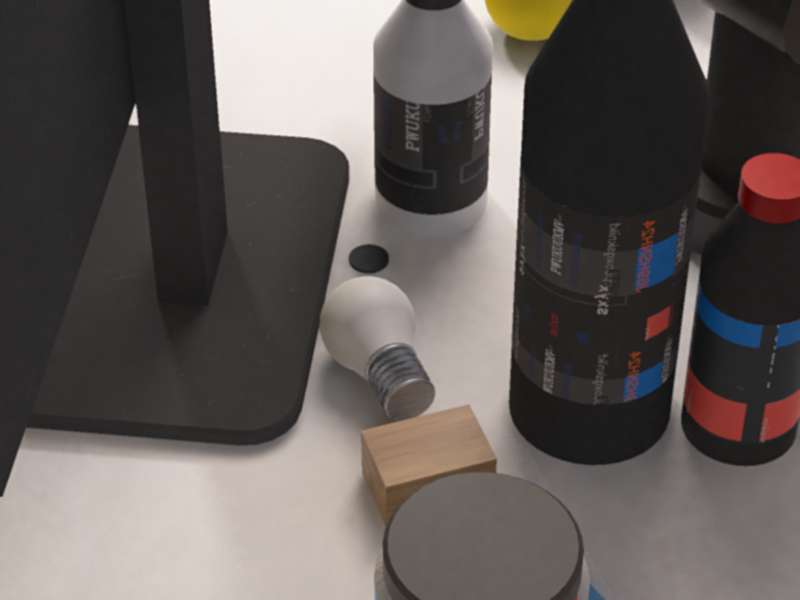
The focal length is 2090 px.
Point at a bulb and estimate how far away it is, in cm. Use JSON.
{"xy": [378, 343], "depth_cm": 96.2}
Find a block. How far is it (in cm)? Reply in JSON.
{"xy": [422, 454], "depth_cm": 92.2}
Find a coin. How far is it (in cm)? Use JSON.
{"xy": [368, 258], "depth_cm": 105.5}
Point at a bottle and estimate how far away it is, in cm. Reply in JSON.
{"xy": [748, 323], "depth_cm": 89.4}
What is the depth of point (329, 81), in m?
1.17
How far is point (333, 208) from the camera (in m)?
1.07
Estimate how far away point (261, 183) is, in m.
1.09
